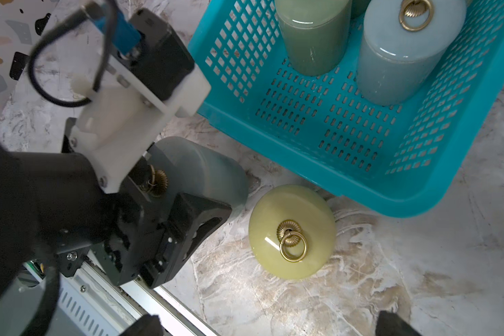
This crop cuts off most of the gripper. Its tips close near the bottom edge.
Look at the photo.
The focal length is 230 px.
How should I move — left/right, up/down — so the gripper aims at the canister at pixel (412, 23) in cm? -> 11.8 cm right, 12.2 cm up
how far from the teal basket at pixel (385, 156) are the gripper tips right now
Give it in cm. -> 24.1 cm
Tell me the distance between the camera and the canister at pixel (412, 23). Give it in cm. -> 19.2 cm
